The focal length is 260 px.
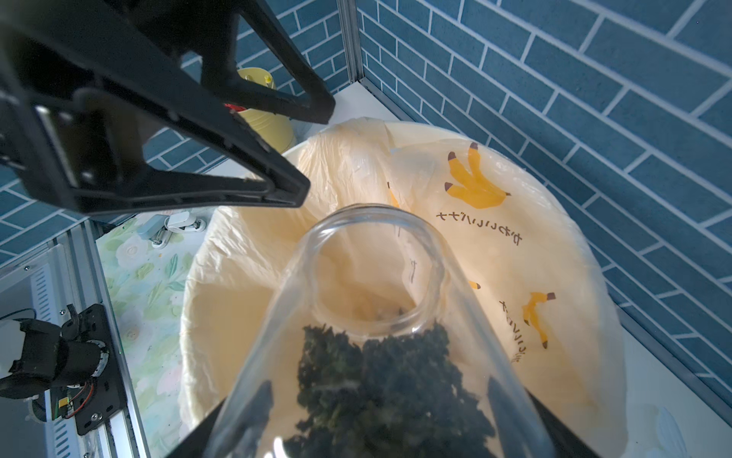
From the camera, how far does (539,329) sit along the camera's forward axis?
195 millimetres

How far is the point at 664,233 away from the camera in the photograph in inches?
12.90

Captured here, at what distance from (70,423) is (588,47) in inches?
34.87

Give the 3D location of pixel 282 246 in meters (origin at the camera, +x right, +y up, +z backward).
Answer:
(-0.075, -0.008, -0.220)

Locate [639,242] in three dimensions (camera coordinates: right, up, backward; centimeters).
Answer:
(37.8, -0.6, -35.8)

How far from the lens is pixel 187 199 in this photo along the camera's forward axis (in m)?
0.096

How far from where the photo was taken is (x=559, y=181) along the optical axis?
0.411 meters

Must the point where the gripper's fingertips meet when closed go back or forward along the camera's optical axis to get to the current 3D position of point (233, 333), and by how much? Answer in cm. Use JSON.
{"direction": "forward", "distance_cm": 8.7}

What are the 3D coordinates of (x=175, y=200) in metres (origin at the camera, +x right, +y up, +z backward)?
(-0.071, 0.013, -0.094)

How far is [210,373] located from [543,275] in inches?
9.31

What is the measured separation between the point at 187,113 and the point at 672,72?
15.96 inches

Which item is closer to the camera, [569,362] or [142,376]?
[569,362]

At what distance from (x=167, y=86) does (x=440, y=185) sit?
20.3 centimetres

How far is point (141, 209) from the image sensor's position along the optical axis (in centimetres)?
9.2

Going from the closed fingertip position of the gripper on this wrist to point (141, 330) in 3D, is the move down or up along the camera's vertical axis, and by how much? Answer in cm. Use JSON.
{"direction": "down", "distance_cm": 10.7}

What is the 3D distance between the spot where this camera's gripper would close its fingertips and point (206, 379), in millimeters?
119

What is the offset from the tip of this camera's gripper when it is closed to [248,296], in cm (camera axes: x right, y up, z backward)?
(-9.5, 0.8, -10.4)

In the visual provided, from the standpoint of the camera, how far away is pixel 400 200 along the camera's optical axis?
24.3 cm

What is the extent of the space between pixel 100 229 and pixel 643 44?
0.943 m

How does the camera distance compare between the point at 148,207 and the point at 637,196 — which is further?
the point at 637,196

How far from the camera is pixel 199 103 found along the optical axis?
0.074m

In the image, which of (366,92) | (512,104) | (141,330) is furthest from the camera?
(366,92)

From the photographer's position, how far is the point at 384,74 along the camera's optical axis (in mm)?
635

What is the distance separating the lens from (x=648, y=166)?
30.6cm

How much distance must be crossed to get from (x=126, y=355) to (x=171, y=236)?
0.700ft

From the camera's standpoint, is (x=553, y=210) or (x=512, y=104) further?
(x=512, y=104)

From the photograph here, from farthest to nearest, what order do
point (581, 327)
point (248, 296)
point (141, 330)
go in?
point (141, 330)
point (248, 296)
point (581, 327)
